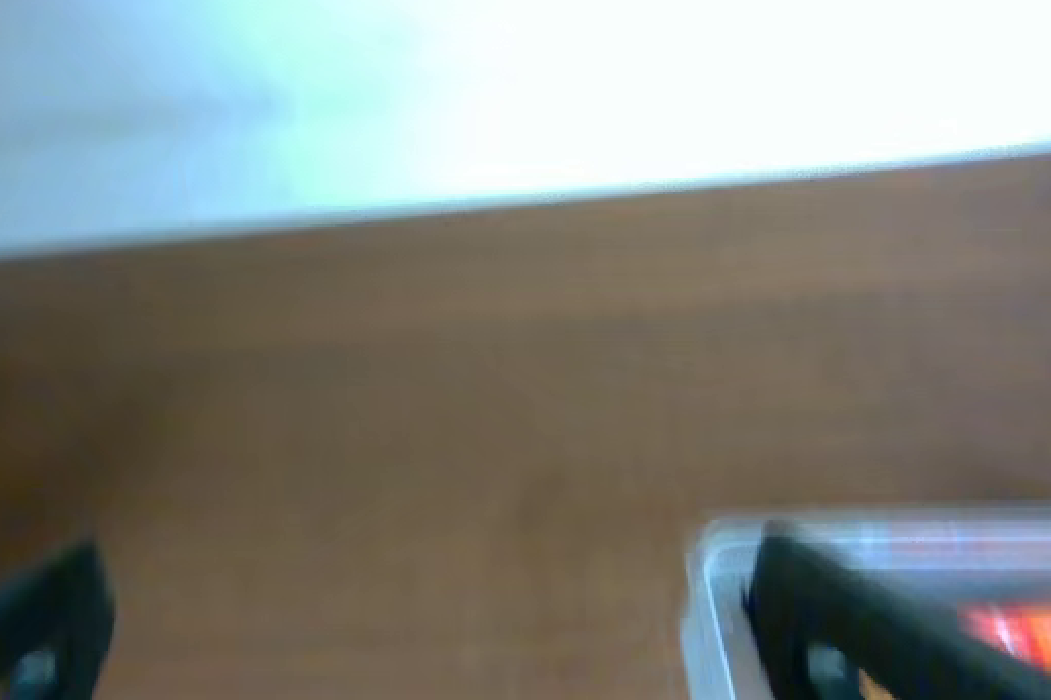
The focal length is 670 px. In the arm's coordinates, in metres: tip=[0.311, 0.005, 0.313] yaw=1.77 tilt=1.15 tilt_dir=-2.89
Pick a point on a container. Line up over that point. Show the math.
Container: pixel (976, 556)
Where the gripper would land: below the picture
Gap right in the picture ≈ 0.250 m
Gap up in the picture ≈ 0.096 m
Picture right, in the arm's axes = (cos(yaw), sin(yaw)) = (cos(1.77), sin(1.77)) = (-0.198, 0.980)
Picture up, in the arm's axes = (-sin(yaw), cos(yaw)) = (-0.980, -0.198)
Move = gap right × picture right + gap up × picture up = 0.250 × (-0.198, 0.980) + 0.096 × (-0.980, -0.198) = (-0.144, 0.226) m
Target = tip + move = (0.311, 0.005) + (-0.144, 0.226) = (0.167, 0.231) m
Distance to move = √((-0.144)² + 0.226²) = 0.268 m
Lined up already (within 0.02 m)? 0.268 ≥ 0.02, so no
